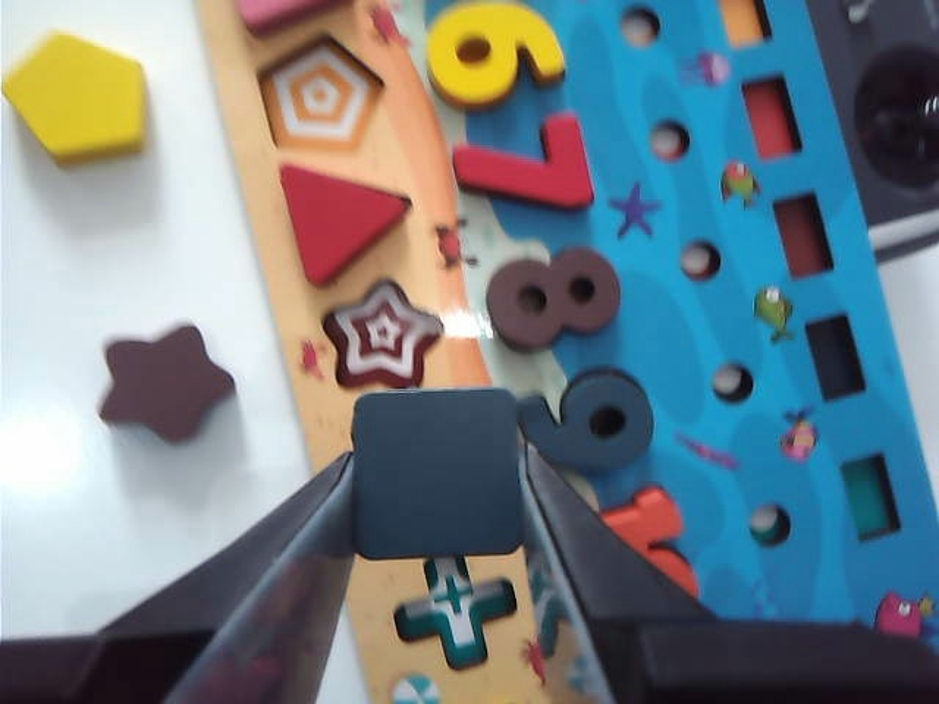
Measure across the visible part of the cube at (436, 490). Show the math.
Actual size ≈ 3.1 cm
Endpoints: (434, 390), (439, 558)
Size in pixels = √((439 - 434)² + (558 - 390)²) = 168 px
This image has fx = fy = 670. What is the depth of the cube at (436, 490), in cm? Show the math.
Depth = focal length × actual size / size in pixels = 670 × 3.1 / 168 = 12.4 cm
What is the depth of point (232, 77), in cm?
19.4
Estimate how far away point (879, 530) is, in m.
0.20
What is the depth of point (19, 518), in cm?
18.2
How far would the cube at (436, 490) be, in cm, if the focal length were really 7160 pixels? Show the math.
Depth = focal length × actual size / size in pixels = 7160 × 3.1 / 168 = 132.1 cm
